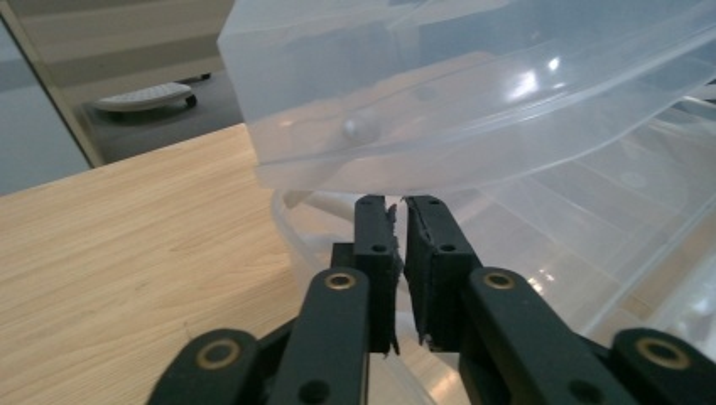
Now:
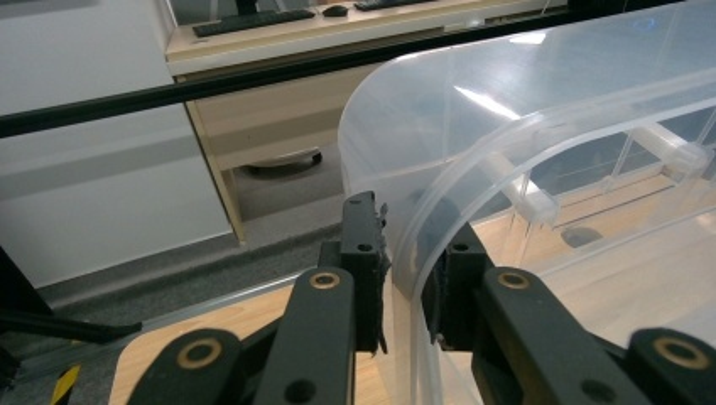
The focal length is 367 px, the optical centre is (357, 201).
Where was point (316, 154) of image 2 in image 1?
[189, 96]
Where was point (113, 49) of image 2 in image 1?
out of view
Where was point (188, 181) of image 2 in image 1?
[26, 118]
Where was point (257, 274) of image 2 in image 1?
hidden
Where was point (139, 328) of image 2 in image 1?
out of view
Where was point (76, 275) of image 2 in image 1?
out of view
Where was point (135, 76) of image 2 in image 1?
out of view
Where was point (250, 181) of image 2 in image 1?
[113, 128]
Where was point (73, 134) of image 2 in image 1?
out of view
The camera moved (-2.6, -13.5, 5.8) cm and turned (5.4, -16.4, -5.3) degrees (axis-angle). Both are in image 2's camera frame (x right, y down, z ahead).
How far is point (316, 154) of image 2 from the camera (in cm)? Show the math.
Match in image 1: (189, 96)
Lens distortion: small
Corrected for the turn = (189, 96) rotated by (-5.4, 16.4, 5.3) degrees = (314, 130)
Shift in y = 130 - 154 = -24 px
Pixels from centre = 130 - 201 = -71 px
Depth = (focal length * move down - pixels from centre * move ahead) / shift = (367 * (-13.5) - (-71) * 5.8) / (-24) = (-4954.5 - (-411.8)) / (-24) = -4542.7 / (-24) = 189.3 cm
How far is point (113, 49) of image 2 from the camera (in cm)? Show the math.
Match in image 1: out of view, so can't triangulate
Depth by eye ≈ 99.6 cm
